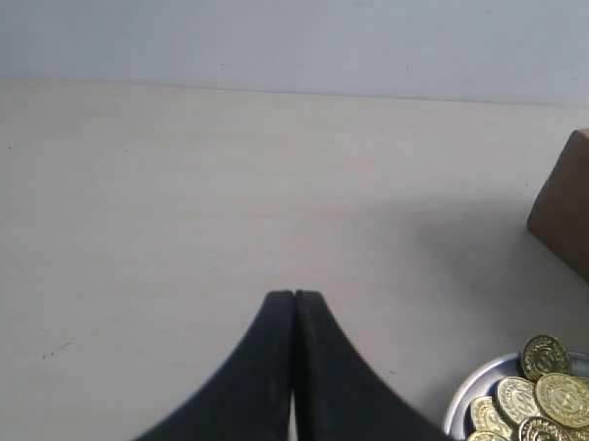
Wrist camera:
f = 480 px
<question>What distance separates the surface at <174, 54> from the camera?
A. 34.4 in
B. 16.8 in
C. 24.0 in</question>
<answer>C. 24.0 in</answer>
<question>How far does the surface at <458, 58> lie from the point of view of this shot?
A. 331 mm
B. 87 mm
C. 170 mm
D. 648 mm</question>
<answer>D. 648 mm</answer>
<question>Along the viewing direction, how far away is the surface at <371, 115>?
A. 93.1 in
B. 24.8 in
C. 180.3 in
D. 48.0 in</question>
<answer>B. 24.8 in</answer>
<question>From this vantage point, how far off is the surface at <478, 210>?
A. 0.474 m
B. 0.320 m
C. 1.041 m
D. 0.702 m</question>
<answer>A. 0.474 m</answer>
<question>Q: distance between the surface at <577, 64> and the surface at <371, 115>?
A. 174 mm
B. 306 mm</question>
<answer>B. 306 mm</answer>
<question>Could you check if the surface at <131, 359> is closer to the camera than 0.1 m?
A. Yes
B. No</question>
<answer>B. No</answer>
